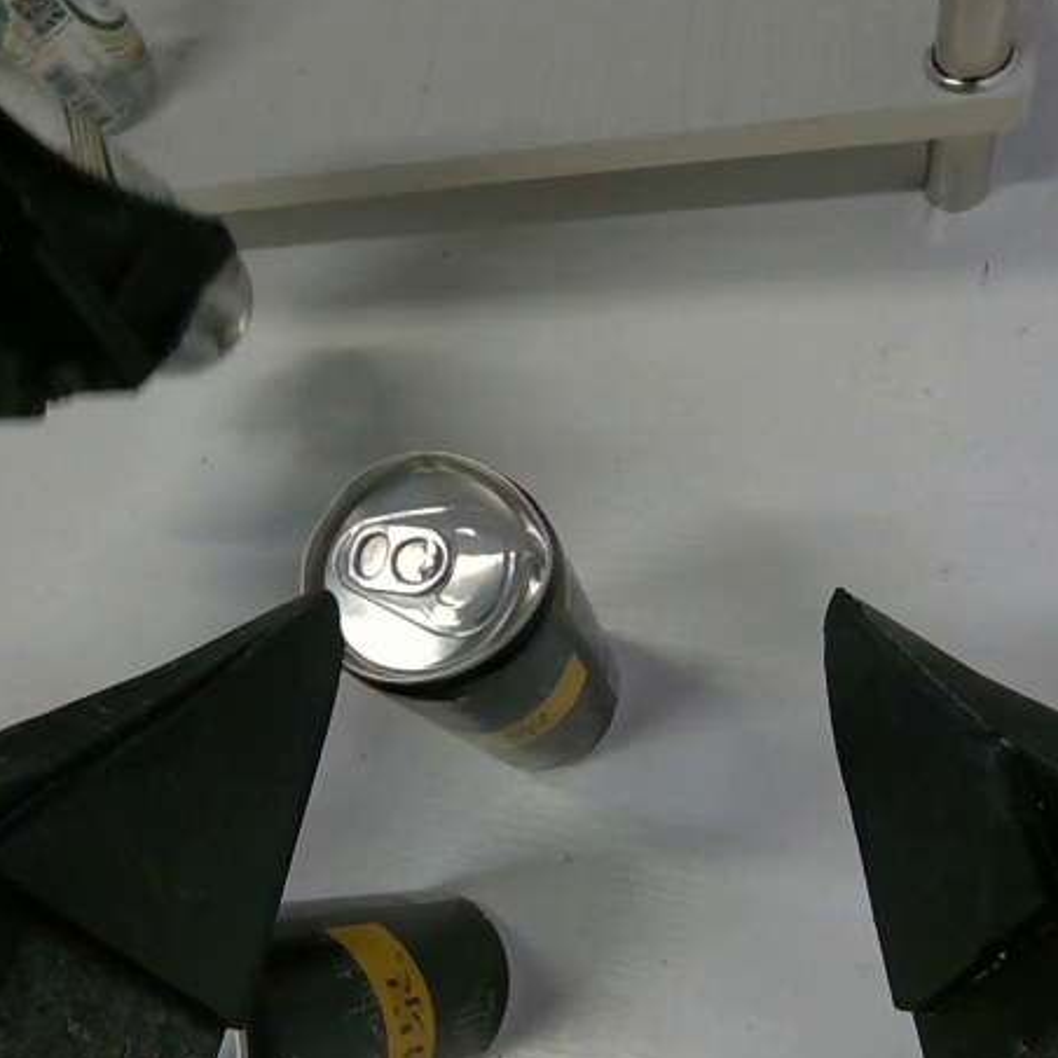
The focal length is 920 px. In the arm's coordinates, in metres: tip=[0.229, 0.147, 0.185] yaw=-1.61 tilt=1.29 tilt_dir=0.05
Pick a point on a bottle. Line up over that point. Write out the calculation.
Bottle: at (26, 5)
Going straight down, the gripper lands at: (751, 765)
Error right in the picture ~ -0.255 m
Error up in the picture ~ 0.285 m
Picture right, in the arm's axes = (cos(yaw), sin(yaw)) = (cos(-1.61), sin(-1.61)) = (-0.039, -0.999)
Picture up, in the arm's axes = (-sin(yaw), cos(yaw)) = (0.999, -0.039)
Move = error right * picture right + error up * picture up = -0.255 * (-0.039, -0.999) + 0.285 * (0.999, -0.039) = (0.295, 0.244) m
Goal = tip + move = (0.229, 0.147) + (0.295, 0.244) = (0.524, 0.391) m
Length of the move = sqrt(0.295**2 + 0.244**2) = 0.383 m
Lined up already (within 0.02 m)? 0.383 >= 0.02, so no
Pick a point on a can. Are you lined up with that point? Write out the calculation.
Can: at (464, 609)
Going straight down, the gripper lands at: (751, 765)
Error right in the picture ~ -0.038 m
Error up in the picture ~ 0.015 m
Picture right, in the arm's axes = (cos(yaw), sin(yaw)) = (cos(-1.61), sin(-1.61)) = (-0.039, -0.999)
Picture up, in the arm's axes = (-sin(yaw), cos(yaw)) = (0.999, -0.039)
Move = error right * picture right + error up * picture up = -0.038 * (-0.039, -0.999) + 0.015 * (0.999, -0.039) = (0.016, 0.037) m
Goal = tip + move = (0.229, 0.147) + (0.016, 0.037) = (0.245, 0.184) m
Length of the move = sqrt(0.016**2 + 0.037**2) = 0.040 m
Lined up (within 0.02 m)? 0.040 >= 0.02, so no
